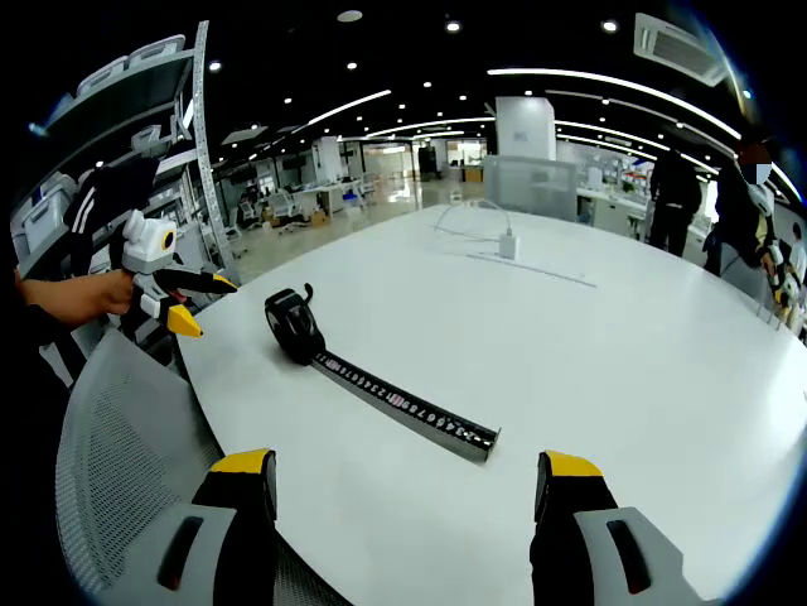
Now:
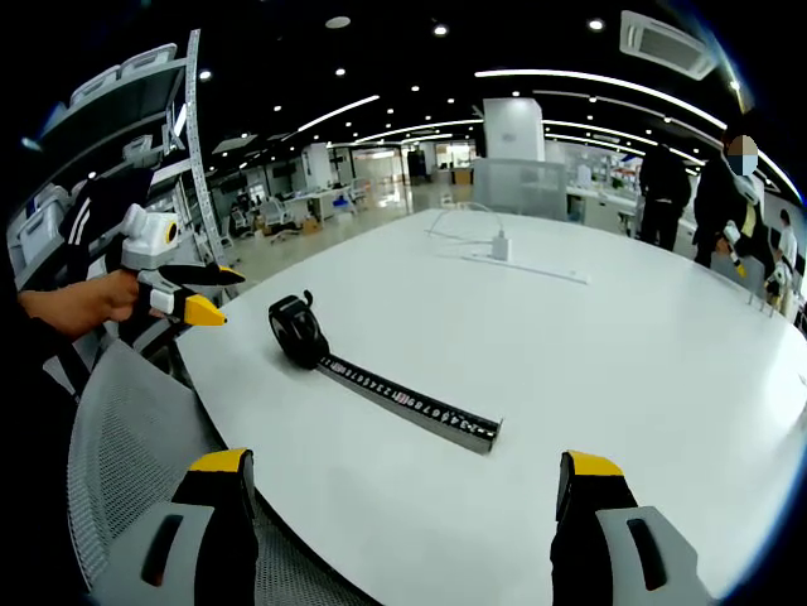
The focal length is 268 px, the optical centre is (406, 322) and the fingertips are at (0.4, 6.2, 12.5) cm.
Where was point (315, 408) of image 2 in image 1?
[309, 406]
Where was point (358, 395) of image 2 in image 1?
[352, 395]
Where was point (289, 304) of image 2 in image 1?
[284, 298]
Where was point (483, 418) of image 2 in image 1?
[480, 426]
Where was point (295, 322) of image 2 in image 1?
[290, 316]
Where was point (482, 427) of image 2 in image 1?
[478, 435]
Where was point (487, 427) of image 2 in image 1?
[484, 435]
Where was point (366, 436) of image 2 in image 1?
[358, 438]
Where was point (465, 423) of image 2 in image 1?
[461, 430]
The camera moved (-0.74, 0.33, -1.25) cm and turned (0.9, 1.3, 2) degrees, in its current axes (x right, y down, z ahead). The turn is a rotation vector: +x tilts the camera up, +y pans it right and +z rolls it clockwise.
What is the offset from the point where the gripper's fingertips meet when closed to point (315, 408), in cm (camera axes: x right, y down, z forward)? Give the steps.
Same point in image 1: (309, 406)
Lens distortion: too large to triangulate
Depth by eye ≈ 27.2 cm
Right of the camera ≈ -10.0 cm
Down from the camera ≈ 9.4 cm
From the fingertips = (right, down, depth) - fingertips = (-10.0, 9.4, 27.2) - (0.4, 6.2, 12.5) = (-10.4, 3.2, 14.7) cm
Between the fingers? no
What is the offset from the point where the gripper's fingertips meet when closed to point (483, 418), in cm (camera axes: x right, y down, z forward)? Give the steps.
Same point in image 1: (480, 426)
Lens distortion: small
With the camera's turn undone = (480, 426) rotated by (-0.9, -1.3, -2) degrees = (478, 428)
Shift in y = 428 - 418 = 10 px
Pixels from centre = 428 - 322 = 106 px
Depth = (focal length * move down - pixels from centre * move ahead) / shift = (268 * 0.33 - 106 * (-1.25)) / 10 = (88.44 - (-132.5)) / 10 = 220.94 / 10 = 22.1 cm
Right of the camera ≈ 6.8 cm
Down from the camera ≈ 8.5 cm
From the fingertips = (right, down, depth) - fingertips = (6.8, 8.5, 22.1) - (0.4, 6.2, 12.5) = (6.4, 2.3, 9.6) cm
Between the fingers? no
